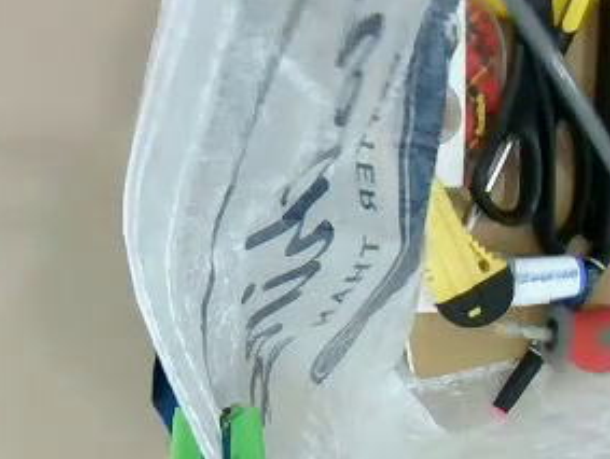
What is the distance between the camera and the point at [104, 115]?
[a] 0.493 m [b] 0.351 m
[b]
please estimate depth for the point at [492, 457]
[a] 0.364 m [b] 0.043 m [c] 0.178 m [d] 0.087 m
[a]
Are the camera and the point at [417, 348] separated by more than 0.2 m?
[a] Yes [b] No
[a]
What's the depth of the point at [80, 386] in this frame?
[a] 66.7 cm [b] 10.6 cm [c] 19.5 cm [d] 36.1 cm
[d]
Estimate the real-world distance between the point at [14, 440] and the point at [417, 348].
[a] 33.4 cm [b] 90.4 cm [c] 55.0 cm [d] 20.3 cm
[d]
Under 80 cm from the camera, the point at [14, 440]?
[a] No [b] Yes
[b]
